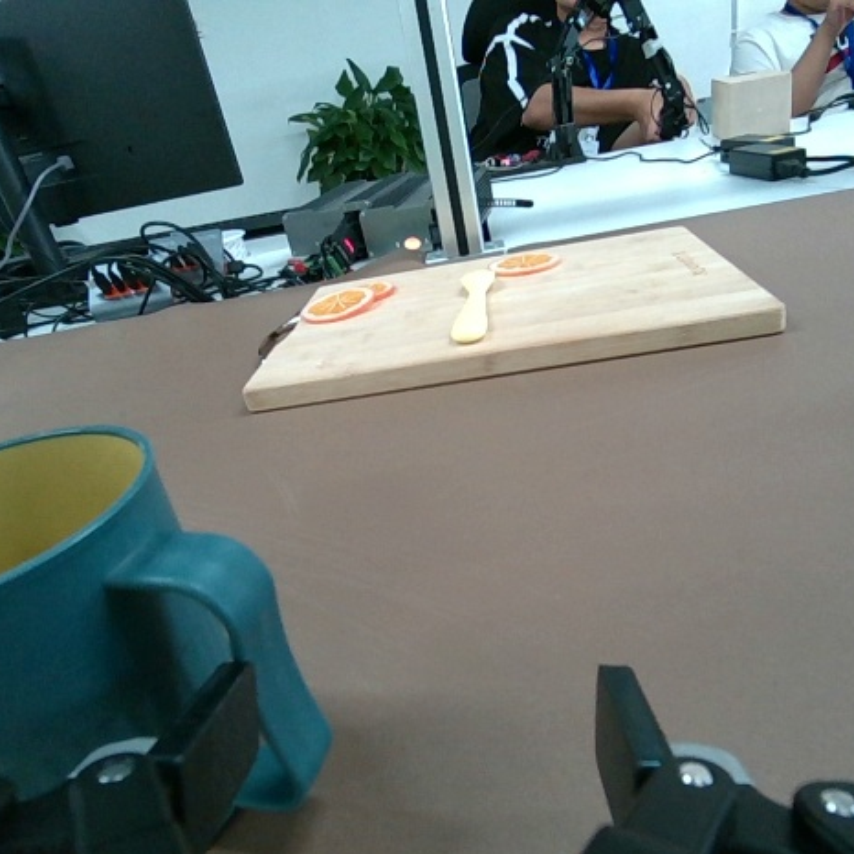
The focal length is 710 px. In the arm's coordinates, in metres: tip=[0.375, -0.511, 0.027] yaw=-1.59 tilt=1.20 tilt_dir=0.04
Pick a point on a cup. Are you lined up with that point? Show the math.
Cup: at (54, 618)
Where the gripper would land if lowered straight down: (453, 815)
Gap right in the image ≈ -0.064 m
Gap up in the image ≈ -0.010 m, after correcting for the viewing angle (in raw pixels, the point is above the landing spot)
Image right, in the arm's axes = (cos(yaw), sin(yaw)) = (cos(-1.59), sin(-1.59)) = (-0.019, -1.000)
Image up, in the arm's axes = (-sin(yaw), cos(yaw)) = (1.000, -0.019)
Move = gap right × image right + gap up × image up = -0.064 × (-0.019, -1.000) + (-0.010) × (1.000, -0.019) = (-0.009, 0.064) m
Goal = tip + move = (0.375, -0.511) + (-0.009, 0.064) = (0.366, -0.447) m
Distance to move = √((-0.009)² + 0.064²) = 0.065 m
Lined up (within 0.02 m)? 0.065 ≥ 0.02, so no
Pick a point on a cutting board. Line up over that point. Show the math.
Cutting board: at (636, 292)
Where the gripper would land if lowered straight down: (453, 815)
Gap right in the image ≈ 0.125 m
Gap up in the image ≈ 0.354 m
Image right, in the arm's axes = (cos(yaw), sin(yaw)) = (cos(-1.59), sin(-1.59)) = (-0.019, -1.000)
Image up, in the arm's axes = (-sin(yaw), cos(yaw)) = (1.000, -0.019)
Move = gap right × image right + gap up × image up = 0.125 × (-0.019, -1.000) + 0.354 × (1.000, -0.019) = (0.352, -0.132) m
Goal = tip + move = (0.375, -0.511) + (0.352, -0.132) = (0.727, -0.643) m
Distance to move = √(0.352² + (-0.132)²) = 0.376 m
Lined up before the move (within 0.02 m)? 0.376 ≥ 0.02, so no
